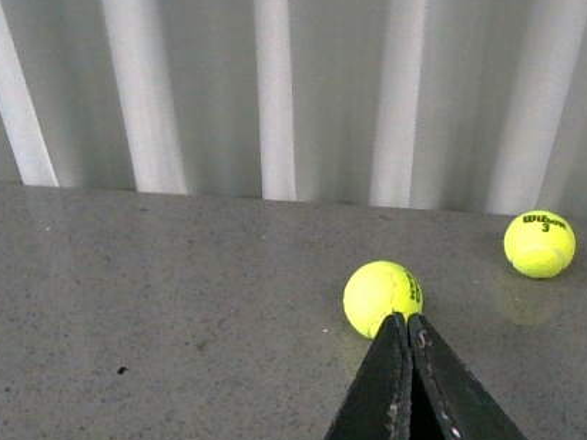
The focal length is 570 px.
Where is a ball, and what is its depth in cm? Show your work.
Position in the image: (539, 241)
Endpoints: (505, 244), (574, 244)
Span in the image = 574 - 505 = 69 px
Physical span ~ 6.6 cm
Distance from the camera = focal length * physical span / span in the image = 570 * 6.6 / 69 = 54.5 cm
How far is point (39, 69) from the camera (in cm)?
60.4
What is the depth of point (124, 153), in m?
0.688
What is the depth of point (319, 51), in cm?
59.9
